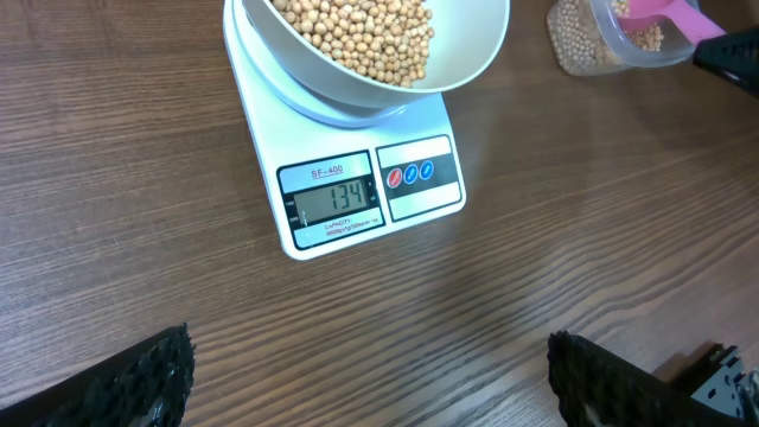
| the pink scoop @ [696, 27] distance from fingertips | 39.8 cm |
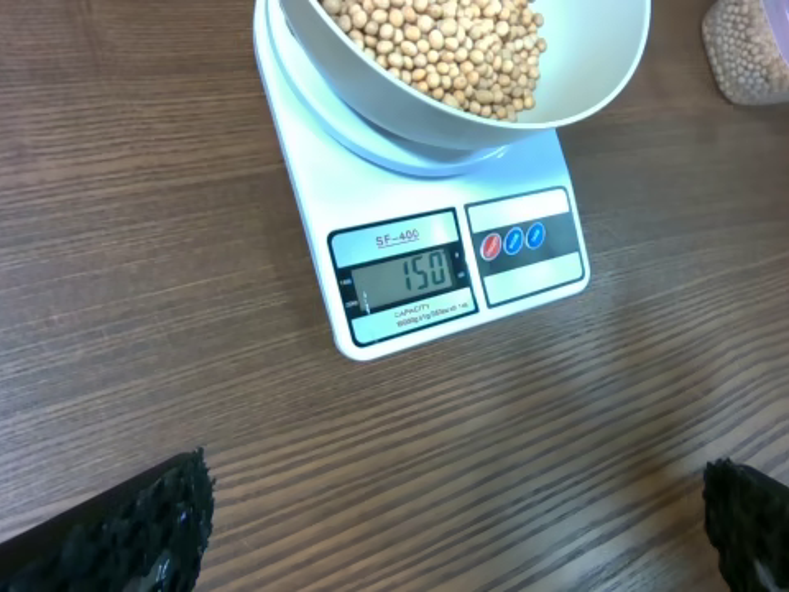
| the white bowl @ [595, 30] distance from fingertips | 23.9 cm |
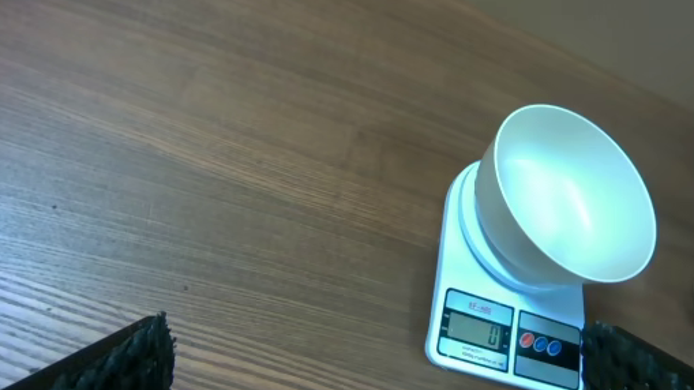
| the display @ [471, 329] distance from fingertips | 29.6 cm |
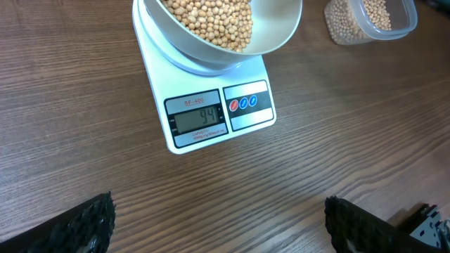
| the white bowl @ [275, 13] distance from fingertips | 24.2 cm |
